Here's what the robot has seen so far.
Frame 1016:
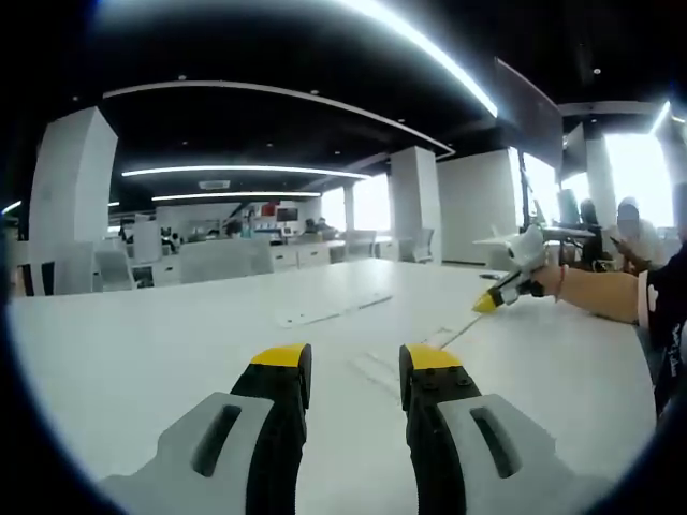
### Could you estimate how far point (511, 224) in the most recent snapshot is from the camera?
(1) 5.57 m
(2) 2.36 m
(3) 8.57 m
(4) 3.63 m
(4)

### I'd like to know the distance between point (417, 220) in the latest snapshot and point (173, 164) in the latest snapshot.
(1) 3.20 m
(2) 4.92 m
(2)

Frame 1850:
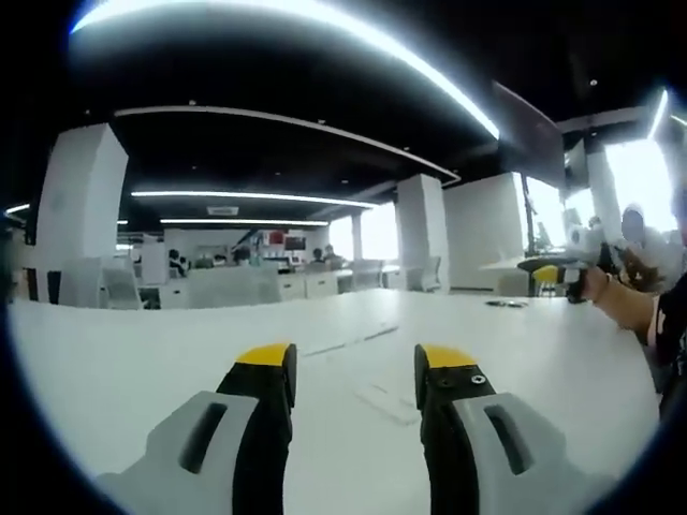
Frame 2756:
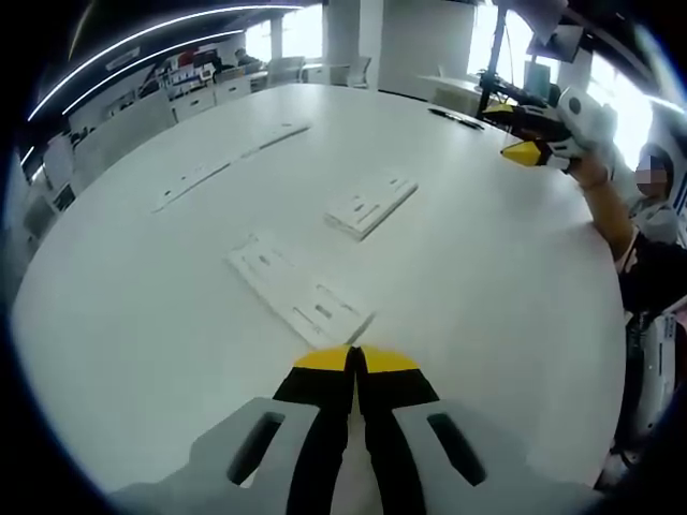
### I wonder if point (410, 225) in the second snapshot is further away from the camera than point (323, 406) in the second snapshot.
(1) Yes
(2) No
(1)

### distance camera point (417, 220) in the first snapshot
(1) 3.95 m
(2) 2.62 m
(1)

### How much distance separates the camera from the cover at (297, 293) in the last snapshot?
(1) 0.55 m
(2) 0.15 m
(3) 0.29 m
(2)

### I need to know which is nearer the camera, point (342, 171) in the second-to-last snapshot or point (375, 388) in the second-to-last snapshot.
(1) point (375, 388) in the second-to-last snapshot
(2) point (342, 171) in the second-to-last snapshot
(1)

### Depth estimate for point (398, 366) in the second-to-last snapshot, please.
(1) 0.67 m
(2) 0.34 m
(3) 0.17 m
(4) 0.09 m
(2)

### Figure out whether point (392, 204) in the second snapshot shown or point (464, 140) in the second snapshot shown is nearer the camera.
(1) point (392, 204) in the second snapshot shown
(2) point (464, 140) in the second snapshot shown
(2)

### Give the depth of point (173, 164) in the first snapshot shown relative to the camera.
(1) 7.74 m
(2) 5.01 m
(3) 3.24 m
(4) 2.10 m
(3)

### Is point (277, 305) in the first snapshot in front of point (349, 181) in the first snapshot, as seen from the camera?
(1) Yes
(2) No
(1)

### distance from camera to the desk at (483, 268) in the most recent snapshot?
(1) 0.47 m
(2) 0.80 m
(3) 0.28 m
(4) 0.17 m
(4)

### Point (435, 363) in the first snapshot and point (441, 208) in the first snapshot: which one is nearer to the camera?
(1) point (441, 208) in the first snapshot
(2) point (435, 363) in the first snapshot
(2)

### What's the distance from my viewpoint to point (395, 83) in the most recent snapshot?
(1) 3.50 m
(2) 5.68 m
(1)

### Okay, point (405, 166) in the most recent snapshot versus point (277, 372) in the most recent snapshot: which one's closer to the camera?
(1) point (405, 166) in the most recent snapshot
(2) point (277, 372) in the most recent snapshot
(2)

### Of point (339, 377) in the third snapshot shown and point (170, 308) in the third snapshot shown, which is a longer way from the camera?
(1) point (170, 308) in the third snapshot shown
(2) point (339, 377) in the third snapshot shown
(1)

